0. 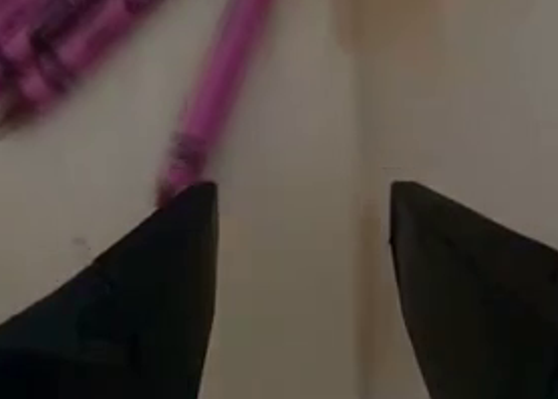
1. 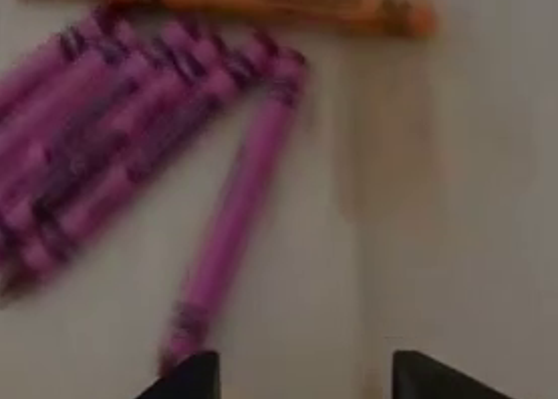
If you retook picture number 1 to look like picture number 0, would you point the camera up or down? Down
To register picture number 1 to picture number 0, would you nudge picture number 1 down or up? Up
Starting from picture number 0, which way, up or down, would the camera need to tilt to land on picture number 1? Up
